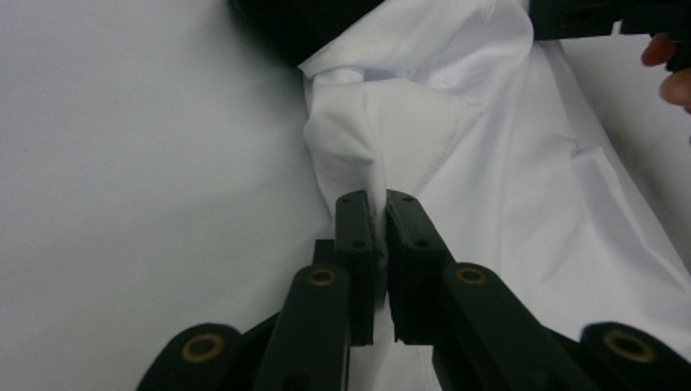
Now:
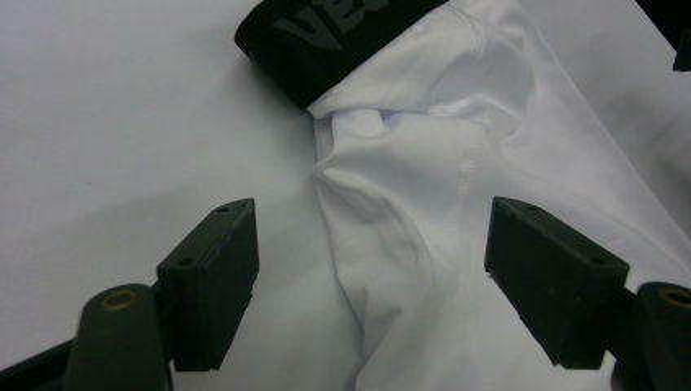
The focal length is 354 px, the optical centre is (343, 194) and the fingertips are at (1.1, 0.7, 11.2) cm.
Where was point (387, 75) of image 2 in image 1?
[393, 30]
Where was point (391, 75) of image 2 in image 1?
[398, 31]
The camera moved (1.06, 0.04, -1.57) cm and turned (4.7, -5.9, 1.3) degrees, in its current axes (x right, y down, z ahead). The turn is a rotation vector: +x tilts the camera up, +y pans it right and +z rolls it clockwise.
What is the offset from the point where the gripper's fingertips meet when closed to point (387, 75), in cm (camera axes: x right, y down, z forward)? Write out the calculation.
Same point in image 1: (393, 30)
Lens distortion: small
Corrected for the turn = (393, 30) rotated by (-4.7, 5.9, -1.3) degrees = (425, 60)
Disparity in x = 425 - 387 = 38 px
Pixels from centre = 425 - 343 = 82 px
Depth = (focal length * move right - pixels from centre * move ahead) / disparity = (354 * 1.06 - 82 * (-1.57)) / 38 = (375.24 - (-128.74)) / 38 = 503.98 / 38 = 13.3 cm
Right of the camera = (x - centre x) * depth / focal length = (387 - 343) * 13.3 / 354 = 1.7 cm
Down from the camera = (y - centre y) * depth / focal length = (75 - 194) * 13.3 / 354 = -4.5 cm
Offset = (right, down, depth) - fingertips = (1.7, -4.5, 13.3) - (1.1, 0.7, 11.2) = (0.6, -5.2, 2.1) cm
Is that point where the fingertips would close? no
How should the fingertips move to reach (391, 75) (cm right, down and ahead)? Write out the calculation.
Same point in image 1: (398, 31)
Lens distortion: small
Corrected for the turn = (398, 31) rotated by (-4.7, 5.9, -1.3) degrees = (430, 60)
Disparity in x = 430 - 391 = 39 px
Pixels from centre = 430 - 343 = 87 px
Depth = (focal length * move right - pixels from centre * move ahead) / disparity = (354 * 1.06 - 87 * (-1.57)) / 39 = (375.24 - (-136.59)) / 39 = 511.83 / 39 = 13.1 cm
Right of the camera = (x - centre x) * depth / focal length = (391 - 343) * 13.1 / 354 = 1.8 cm
Down from the camera = (y - centre y) * depth / focal length = (75 - 194) * 13.1 / 354 = -4.4 cm
Offset = (right, down, depth) - fingertips = (1.8, -4.4, 13.1) - (1.1, 0.7, 11.2) = (0.7, -5.1, 1.9) cm
Is that point where the fingertips would close? no
